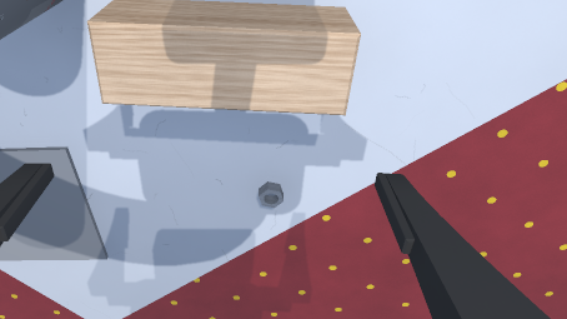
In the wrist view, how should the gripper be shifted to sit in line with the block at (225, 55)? Right: 0.000 m; up: 0.018 m.
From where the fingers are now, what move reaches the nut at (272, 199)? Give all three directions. Right: 0.023 m; down: 0.085 m; forward: 0.084 m.
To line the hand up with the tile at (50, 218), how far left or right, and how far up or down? Left: 0.115 m; down: 0.106 m.
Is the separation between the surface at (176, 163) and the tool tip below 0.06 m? No.
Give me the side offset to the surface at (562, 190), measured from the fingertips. Right: 0.185 m.
